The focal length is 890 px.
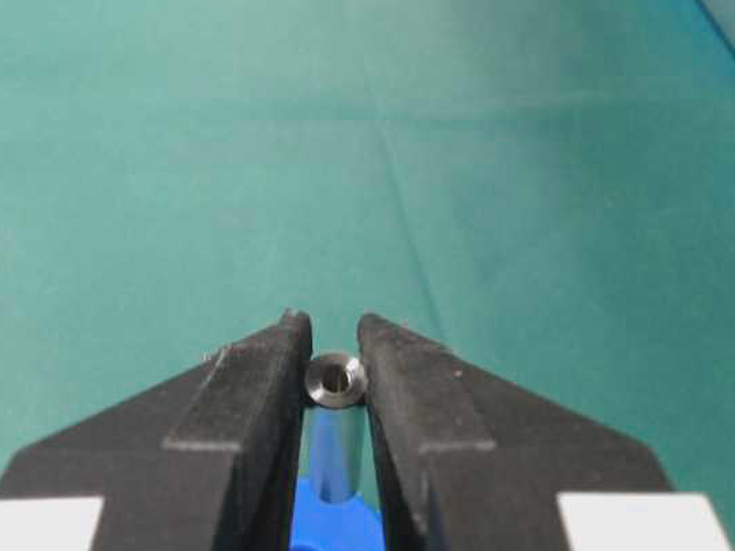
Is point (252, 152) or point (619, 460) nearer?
point (619, 460)

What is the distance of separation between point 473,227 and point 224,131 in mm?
108

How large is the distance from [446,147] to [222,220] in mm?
101

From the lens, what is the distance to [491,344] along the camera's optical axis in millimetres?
314

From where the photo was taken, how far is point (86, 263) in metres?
0.311

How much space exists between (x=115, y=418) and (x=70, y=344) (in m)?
0.211

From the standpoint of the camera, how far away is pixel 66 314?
0.297m

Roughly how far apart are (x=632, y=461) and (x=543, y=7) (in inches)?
15.39

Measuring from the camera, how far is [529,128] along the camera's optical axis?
385mm

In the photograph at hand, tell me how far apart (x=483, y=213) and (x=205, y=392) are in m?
0.260

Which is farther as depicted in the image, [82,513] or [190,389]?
[190,389]

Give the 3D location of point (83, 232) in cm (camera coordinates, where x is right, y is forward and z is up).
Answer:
(-10.3, 31.9, 1.6)

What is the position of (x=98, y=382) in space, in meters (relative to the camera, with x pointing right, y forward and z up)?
(-0.087, 0.283, -0.035)

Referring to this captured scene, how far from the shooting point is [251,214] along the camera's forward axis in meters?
0.335

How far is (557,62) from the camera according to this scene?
415mm

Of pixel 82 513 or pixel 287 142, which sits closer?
pixel 82 513

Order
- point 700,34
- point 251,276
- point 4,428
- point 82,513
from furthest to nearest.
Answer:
point 700,34
point 251,276
point 4,428
point 82,513

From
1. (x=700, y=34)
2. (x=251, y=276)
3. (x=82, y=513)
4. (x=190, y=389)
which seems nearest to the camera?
(x=82, y=513)

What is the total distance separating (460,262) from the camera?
0.334 metres

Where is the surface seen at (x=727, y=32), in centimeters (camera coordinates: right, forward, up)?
(17.2, 43.4, 11.6)

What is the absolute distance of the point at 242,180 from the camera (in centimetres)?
34.5

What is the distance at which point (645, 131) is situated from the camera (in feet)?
1.291

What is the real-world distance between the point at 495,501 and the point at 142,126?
307mm
